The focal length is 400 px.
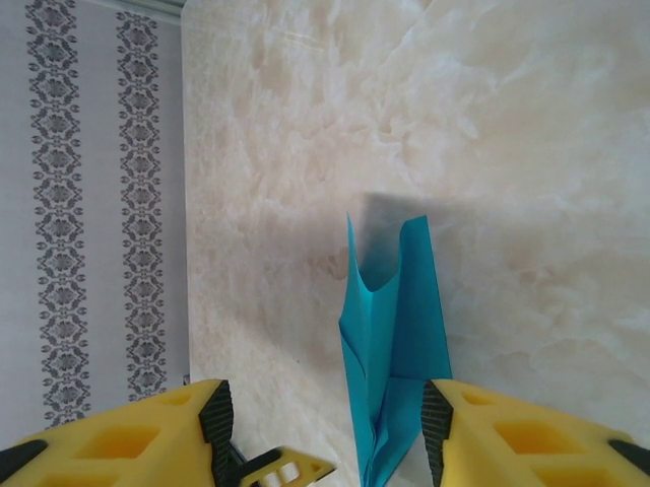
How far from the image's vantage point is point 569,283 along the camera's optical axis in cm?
17.6

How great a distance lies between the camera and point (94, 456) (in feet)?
0.215

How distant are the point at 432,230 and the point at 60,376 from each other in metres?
0.739

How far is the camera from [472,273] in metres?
0.218

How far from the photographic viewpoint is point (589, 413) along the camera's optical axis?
17.0 centimetres

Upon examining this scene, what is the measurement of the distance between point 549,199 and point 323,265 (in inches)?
7.87

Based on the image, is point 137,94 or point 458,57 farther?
point 137,94

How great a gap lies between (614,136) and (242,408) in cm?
51.0

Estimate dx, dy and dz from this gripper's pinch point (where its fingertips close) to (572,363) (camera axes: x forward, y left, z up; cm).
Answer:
(8.3, -10.9, -1.6)

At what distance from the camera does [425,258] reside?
0.803ft

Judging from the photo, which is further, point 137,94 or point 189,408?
point 137,94

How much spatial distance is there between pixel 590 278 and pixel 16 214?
79.3cm

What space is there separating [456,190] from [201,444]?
0.632ft

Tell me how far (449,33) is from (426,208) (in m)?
0.100

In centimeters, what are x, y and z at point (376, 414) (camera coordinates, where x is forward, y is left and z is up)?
(26.9, -3.5, -11.3)

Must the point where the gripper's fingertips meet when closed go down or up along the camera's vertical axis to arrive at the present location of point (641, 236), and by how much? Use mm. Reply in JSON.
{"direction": "up", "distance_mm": 40}

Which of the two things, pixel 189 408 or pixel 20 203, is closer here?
pixel 189 408

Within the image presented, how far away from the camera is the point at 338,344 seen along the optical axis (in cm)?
33.2

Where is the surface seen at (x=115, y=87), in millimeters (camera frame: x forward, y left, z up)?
(721, 383, 292)

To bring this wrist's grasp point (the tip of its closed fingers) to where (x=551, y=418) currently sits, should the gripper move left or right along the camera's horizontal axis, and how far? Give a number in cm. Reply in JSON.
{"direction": "right", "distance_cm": 3.9}

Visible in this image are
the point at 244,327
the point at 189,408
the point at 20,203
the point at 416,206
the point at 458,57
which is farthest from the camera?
the point at 20,203

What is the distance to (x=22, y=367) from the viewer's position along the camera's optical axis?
667mm

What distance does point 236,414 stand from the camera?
554 millimetres

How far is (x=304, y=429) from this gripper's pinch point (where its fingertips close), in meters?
0.330

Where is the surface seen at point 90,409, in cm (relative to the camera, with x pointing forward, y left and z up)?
(71.3, 42.3, -29.2)

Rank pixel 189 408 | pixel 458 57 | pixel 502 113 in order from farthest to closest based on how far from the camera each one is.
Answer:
pixel 458 57
pixel 502 113
pixel 189 408

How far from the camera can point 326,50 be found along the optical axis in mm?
330
